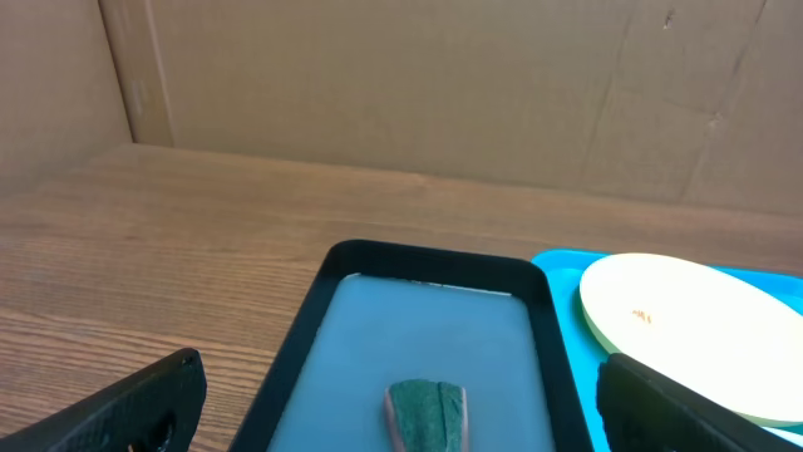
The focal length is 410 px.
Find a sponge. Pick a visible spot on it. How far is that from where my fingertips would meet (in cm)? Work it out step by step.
Where the fingertips would meet: at (399, 371), depth ≈ 9.5 cm
Sponge: at (427, 414), depth ≈ 23.7 cm
Ahead = object depth − fingertip depth = 23.7 − 9.5 = 14.2 cm
Right of the fingertips ≈ 1.5 cm
Down from the fingertips ≈ 7.6 cm
Distance = √(ahead² + right² + down²) = √(14.2² + 1.5² + 7.6²) = 16.2 cm
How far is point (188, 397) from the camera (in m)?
0.088
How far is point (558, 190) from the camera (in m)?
0.595
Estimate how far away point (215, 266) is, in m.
0.392
